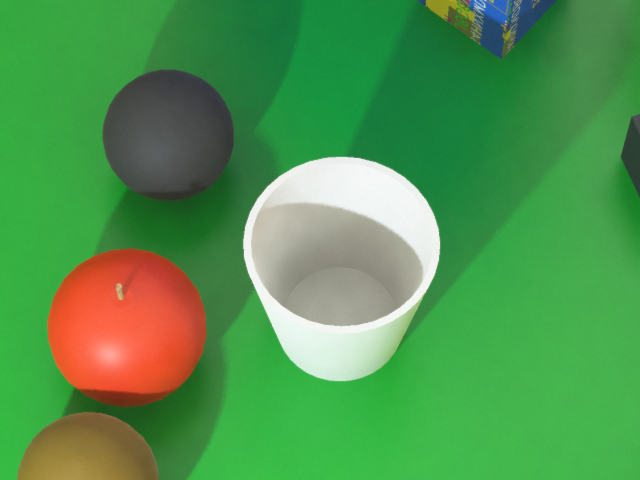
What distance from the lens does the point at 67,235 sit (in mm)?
908

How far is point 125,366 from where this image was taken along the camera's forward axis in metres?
0.83

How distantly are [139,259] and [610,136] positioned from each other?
0.747ft

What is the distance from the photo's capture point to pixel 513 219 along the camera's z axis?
2.992 ft

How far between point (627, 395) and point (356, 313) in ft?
0.39

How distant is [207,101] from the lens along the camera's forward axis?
880mm

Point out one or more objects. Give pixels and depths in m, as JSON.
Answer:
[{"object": "ball", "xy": [168, 135], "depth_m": 0.869}]

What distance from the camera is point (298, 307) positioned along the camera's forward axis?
889mm

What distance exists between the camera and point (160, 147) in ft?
2.85

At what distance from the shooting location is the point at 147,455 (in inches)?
32.28

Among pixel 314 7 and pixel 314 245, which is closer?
pixel 314 245

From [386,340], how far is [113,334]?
0.11m

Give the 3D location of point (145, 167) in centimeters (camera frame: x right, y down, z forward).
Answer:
(-7.3, -3.0, 87.5)

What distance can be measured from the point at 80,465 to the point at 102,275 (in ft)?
0.26

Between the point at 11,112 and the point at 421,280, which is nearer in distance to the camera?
the point at 421,280

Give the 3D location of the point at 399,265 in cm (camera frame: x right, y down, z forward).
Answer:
(3.3, 1.1, 87.0)

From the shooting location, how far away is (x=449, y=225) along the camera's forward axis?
91.1 centimetres

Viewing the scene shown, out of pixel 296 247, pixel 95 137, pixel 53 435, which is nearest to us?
pixel 53 435
